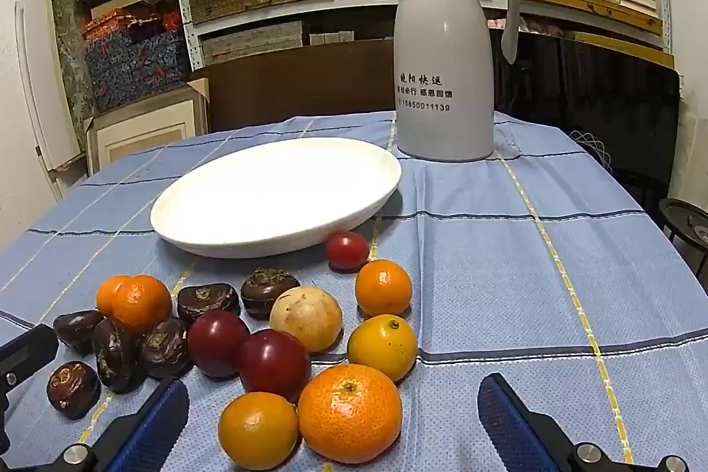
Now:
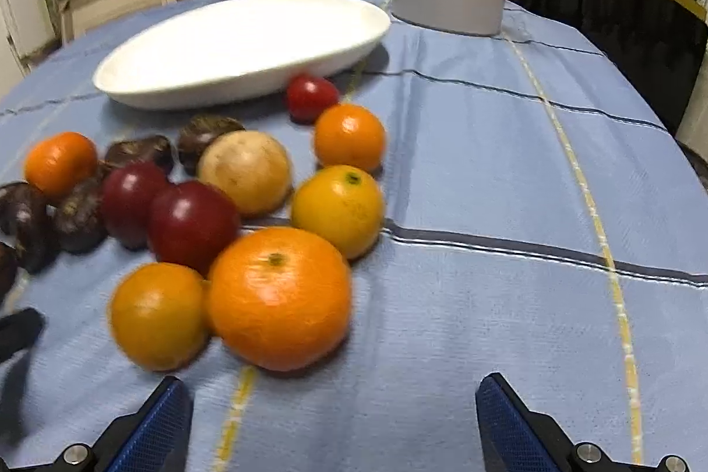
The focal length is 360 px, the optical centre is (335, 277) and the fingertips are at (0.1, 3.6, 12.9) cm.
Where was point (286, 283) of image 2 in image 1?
[359, 402]
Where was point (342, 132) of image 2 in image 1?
[378, 285]
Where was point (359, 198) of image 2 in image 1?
[399, 339]
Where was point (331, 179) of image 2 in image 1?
[377, 326]
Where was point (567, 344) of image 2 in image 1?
[563, 419]
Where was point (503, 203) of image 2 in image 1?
[505, 319]
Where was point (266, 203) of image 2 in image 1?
[327, 343]
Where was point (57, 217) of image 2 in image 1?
[142, 348]
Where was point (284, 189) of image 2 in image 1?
[338, 331]
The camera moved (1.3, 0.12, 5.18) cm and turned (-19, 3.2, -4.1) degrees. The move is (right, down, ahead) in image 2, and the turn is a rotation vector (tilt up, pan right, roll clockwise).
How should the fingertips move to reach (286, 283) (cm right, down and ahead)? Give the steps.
Same point in image 1: (359, 402)
Lens distortion: small
Corrected for the turn = (359, 402) rotated by (19, -3.2, 4.1) degrees = (334, 278)
Parallax in x = 334 - 286 = 48 px
Pixels from centre = 334 - 335 = -1 px
Depth = (focal length * move right - pixels from centre * move ahead) / parallax = (360 * 1.3 - (-1) * 5.18) / 48 = (468 - (-5.18)) / 48 = 473.18 / 48 = 9.9 cm
Right of the camera = (x - centre x) * depth / focal length = (286 - 335) * 9.9 / 360 = -1.3 cm
Down from the camera = (y - centre y) * depth / focal length = (283 - 277) * 9.9 / 360 = 0.2 cm
From the fingertips = (right, down, depth) - fingertips = (-1.3, 0.2, 9.9) - (0.1, 3.6, 12.9) = (-1.4, -3.4, -3.0) cm
Between the fingers? no
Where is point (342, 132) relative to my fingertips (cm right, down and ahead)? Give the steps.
Same point in image 1: (378, 285)
Lens distortion: too large to triangulate
Depth by eye ≈ 15.4 cm
Right of the camera ≈ 0.3 cm
Down from the camera ≈ -6.6 cm
From the fingertips = (right, down, depth) - fingertips = (0.3, -6.6, 15.4) - (0.1, 3.6, 12.9) = (0.2, -10.2, 2.5) cm
Between the fingers? no
